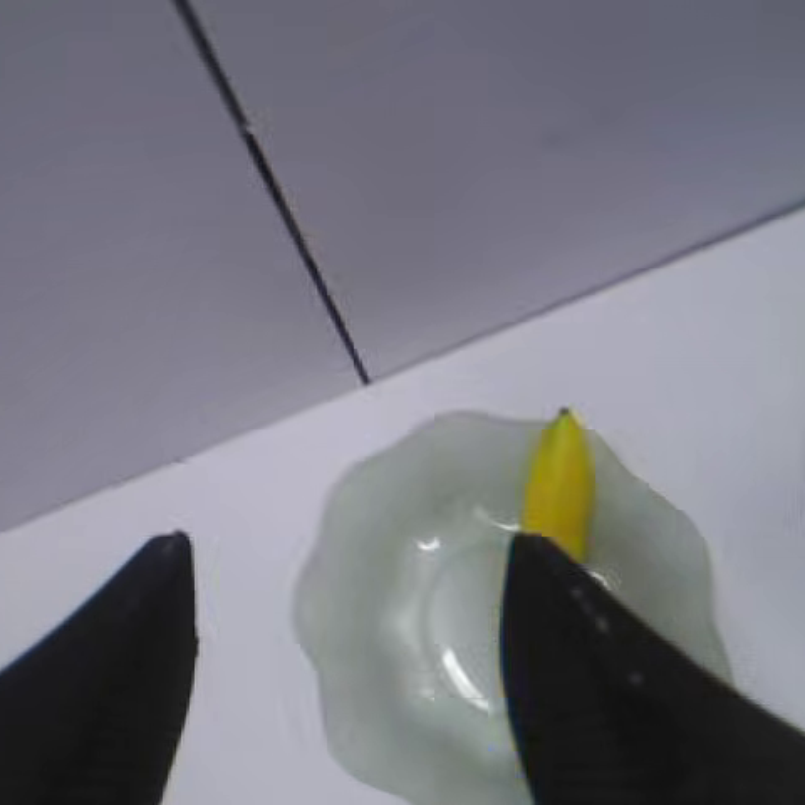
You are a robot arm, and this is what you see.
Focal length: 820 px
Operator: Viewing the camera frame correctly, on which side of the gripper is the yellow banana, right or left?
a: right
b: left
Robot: a
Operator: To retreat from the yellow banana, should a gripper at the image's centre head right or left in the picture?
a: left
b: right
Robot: a
